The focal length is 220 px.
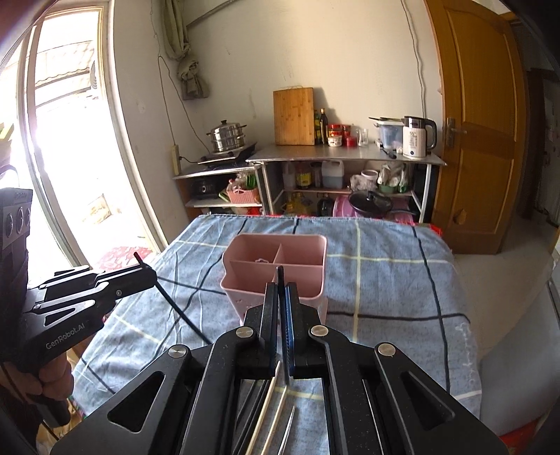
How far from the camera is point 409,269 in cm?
39.7

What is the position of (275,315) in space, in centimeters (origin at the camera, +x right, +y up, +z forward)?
(-0.2, -3.6, 9.2)

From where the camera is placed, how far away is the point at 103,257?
1.974 meters

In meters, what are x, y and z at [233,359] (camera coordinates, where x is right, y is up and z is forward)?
(-0.015, -0.042, 0.063)

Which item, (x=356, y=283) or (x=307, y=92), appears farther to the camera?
(x=307, y=92)

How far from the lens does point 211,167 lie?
1405mm

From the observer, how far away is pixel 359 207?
4.163 feet

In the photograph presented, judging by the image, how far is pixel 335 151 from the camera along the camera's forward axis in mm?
1236

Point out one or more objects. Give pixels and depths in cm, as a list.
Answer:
- white-and-black kettle (418,137): 88.2 cm
- honey-brown cutting board (293,116): 139.9 cm

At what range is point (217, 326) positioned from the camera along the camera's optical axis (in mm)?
359

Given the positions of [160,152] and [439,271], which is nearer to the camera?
[439,271]

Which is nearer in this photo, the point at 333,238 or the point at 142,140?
the point at 333,238

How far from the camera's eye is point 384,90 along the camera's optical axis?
112.4 centimetres

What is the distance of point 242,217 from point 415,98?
1.472 meters

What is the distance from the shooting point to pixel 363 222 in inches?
21.93

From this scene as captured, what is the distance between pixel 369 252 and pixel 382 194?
1.042m

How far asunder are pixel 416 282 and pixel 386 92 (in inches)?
55.88

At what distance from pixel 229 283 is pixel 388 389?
0.299 meters
